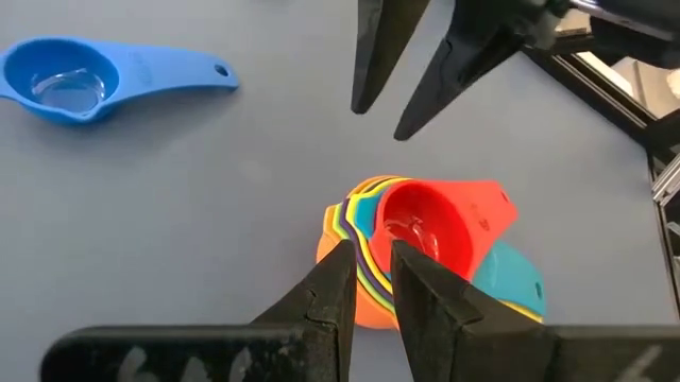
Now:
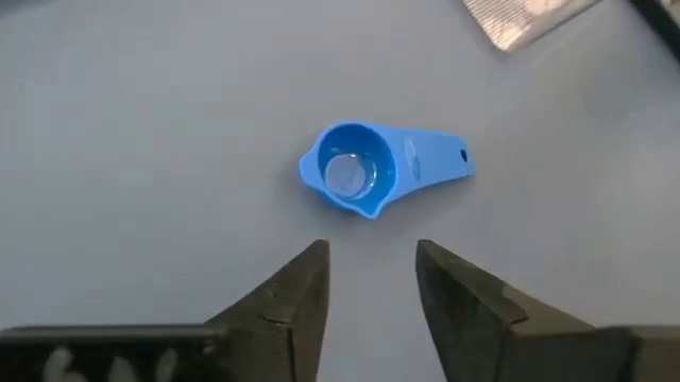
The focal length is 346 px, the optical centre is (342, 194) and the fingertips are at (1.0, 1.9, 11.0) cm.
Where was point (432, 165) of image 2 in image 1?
[171, 73]
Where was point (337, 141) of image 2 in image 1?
[41, 58]
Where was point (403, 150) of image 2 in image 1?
[128, 60]
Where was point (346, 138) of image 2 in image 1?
[53, 55]
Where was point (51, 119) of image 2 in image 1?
out of view
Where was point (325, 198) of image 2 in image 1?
[21, 106]
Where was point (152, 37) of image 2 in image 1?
out of view
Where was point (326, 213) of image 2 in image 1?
[44, 127]
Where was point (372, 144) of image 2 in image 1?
[87, 59]
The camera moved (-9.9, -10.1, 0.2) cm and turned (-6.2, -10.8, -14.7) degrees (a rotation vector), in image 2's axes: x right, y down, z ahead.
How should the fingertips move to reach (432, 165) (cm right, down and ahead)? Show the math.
In image 1: (171, 73)
Lens distortion: small
Without the rotation = (171, 73) rotated by (6.2, 10.8, 14.7) degrees = (279, 7)
Shift in y = 7 - 165 = -158 px
Pixels from centre = 7 - 194 = -187 px
Depth = (focal length * move down - pixels from centre * move ahead) / shift = (346 * (-10.1) - (-187) * 0.2) / (-158) = (-3494.6 - (-37.4)) / (-158) = -3457.2 / (-158) = 21.9 cm
Right of the camera = (x - centre x) * depth / focal length = (432 - 342) * 21.9 / 346 = 5.7 cm
Down from the camera = (y - centre y) * depth / focal length = (165 - 194) * 21.9 / 346 = -1.8 cm
From the fingertips = (right, down, depth) - fingertips = (5.7, -1.8, 21.9) - (1.0, 1.9, 11.0) = (4.7, -3.7, 10.9) cm
Is that point where the fingertips would close? no
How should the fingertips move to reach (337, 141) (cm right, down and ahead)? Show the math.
In image 1: (41, 58)
Lens distortion: small
Without the rotation = (41, 58) rotated by (6.2, 10.8, 14.7) degrees = (170, -28)
Shift in y = -28 - 141 = -169 px
Pixels from centre = -28 - 194 = -222 px
Depth = (focal length * move down - pixels from centre * move ahead) / shift = (346 * (-10.1) - (-222) * 0.2) / (-169) = (-3494.6 - (-44.4)) / (-169) = -3450.2 / (-169) = 20.4 cm
Right of the camera = (x - centre x) * depth / focal length = (337 - 342) * 20.4 / 346 = -0.3 cm
Down from the camera = (y - centre y) * depth / focal length = (141 - 194) * 20.4 / 346 = -3.1 cm
From the fingertips = (right, down, depth) - fingertips = (-0.3, -3.1, 20.4) - (1.0, 1.9, 11.0) = (-1.3, -5.0, 9.4) cm
Is that point where the fingertips would close? no
